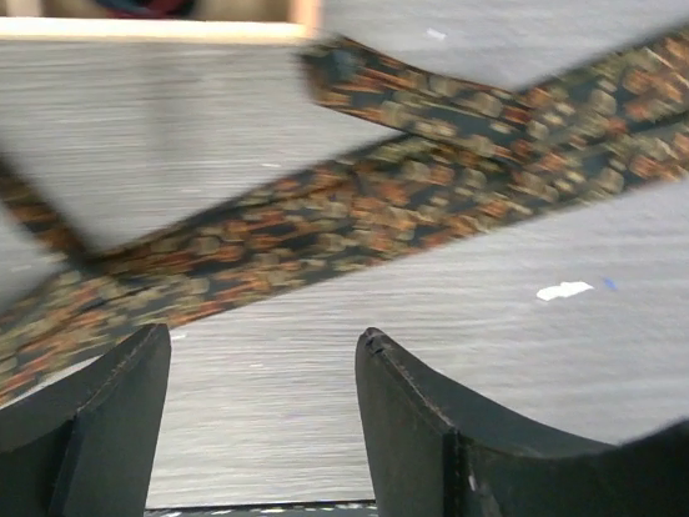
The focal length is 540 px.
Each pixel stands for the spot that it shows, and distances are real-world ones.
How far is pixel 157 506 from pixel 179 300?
0.152m

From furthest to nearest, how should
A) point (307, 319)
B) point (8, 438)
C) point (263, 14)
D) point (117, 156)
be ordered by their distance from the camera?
point (307, 319) → point (117, 156) → point (263, 14) → point (8, 438)

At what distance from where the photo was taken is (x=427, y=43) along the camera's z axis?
0.909 ft

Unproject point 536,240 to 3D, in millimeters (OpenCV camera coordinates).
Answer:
(107, -10, 324)

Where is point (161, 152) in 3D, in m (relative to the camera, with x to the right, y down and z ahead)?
(-0.094, -0.054, 0.268)

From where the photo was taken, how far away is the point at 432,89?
0.272 meters

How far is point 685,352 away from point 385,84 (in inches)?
10.33

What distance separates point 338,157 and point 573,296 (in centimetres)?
16.6

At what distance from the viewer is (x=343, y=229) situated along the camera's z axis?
29.0cm

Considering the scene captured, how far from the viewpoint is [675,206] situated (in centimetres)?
33.3

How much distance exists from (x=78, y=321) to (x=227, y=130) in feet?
0.440

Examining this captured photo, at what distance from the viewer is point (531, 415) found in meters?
0.365

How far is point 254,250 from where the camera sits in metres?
0.288

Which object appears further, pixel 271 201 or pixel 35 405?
pixel 271 201

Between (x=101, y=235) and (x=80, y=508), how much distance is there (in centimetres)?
22.6

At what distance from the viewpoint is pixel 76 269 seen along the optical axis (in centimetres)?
27.6

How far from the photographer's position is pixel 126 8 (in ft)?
0.655

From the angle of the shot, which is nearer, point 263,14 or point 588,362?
point 263,14

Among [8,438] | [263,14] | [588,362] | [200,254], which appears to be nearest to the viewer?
[8,438]

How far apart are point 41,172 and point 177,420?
0.542 feet

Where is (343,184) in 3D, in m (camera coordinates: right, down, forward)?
(-0.001, -0.039, 0.286)

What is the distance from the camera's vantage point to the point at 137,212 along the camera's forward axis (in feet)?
0.905

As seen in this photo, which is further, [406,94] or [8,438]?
[406,94]
